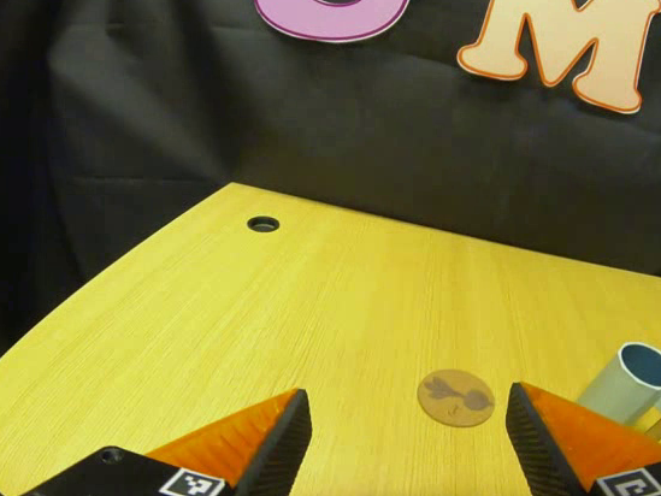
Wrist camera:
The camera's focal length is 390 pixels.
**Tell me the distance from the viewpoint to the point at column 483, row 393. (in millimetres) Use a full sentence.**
The point at column 483, row 393 is at a depth of 343 millimetres.

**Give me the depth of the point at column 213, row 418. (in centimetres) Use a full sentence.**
The distance from the camera to the point at column 213, row 418 is 28.8 centimetres.

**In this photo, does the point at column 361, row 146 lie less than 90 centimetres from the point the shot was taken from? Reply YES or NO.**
YES

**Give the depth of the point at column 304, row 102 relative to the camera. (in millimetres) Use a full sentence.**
In camera coordinates, the point at column 304, row 102 has a depth of 594 millimetres.

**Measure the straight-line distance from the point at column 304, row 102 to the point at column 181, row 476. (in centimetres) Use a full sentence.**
The real-world distance between the point at column 304, row 102 and the point at column 181, row 476 is approximately 61.5 centimetres.

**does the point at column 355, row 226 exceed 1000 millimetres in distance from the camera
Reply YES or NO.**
NO

